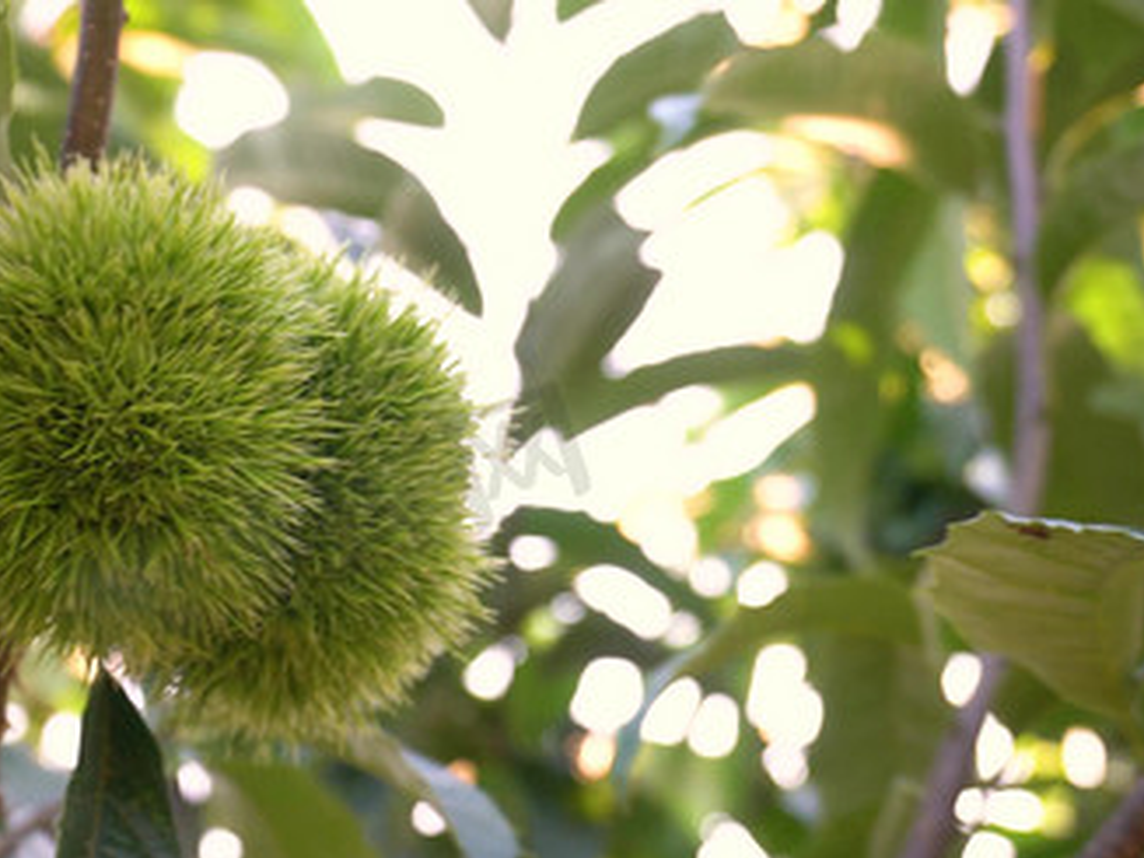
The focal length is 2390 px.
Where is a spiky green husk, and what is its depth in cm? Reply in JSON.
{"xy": [99, 414], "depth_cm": 31.2}
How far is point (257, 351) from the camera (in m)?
0.32
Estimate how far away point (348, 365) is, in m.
0.34
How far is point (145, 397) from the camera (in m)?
0.31
